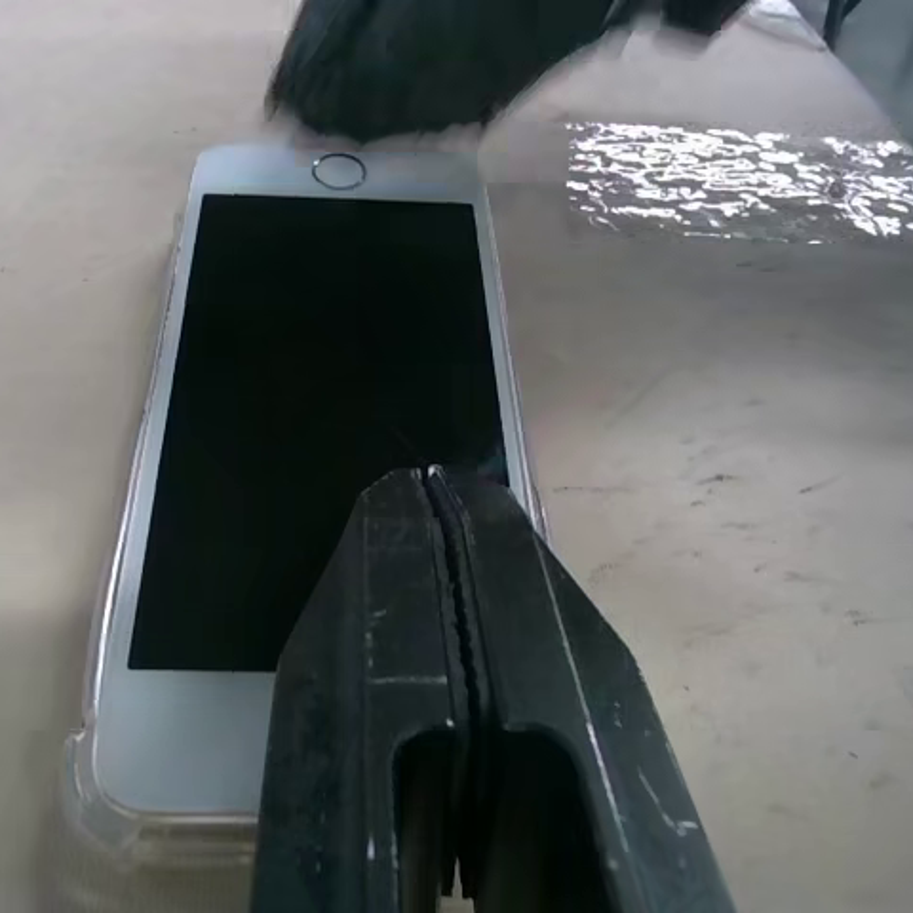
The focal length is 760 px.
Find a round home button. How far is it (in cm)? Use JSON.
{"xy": [341, 172], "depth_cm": 15.0}
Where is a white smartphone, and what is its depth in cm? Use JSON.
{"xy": [396, 385], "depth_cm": 12.3}
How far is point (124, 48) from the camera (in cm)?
19.8
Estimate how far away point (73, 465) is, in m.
0.119
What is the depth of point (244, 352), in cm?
12.5
